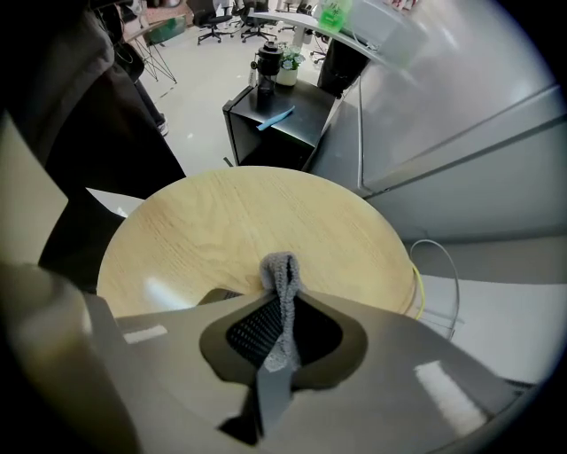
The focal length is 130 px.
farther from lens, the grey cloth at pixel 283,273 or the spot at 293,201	the spot at 293,201
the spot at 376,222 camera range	16.9 cm
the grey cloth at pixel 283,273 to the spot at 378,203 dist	25.6 cm
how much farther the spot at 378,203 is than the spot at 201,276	12.2 cm
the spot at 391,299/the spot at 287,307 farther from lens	the spot at 391,299
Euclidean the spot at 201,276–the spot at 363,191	28.7 cm
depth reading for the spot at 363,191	23.0 cm
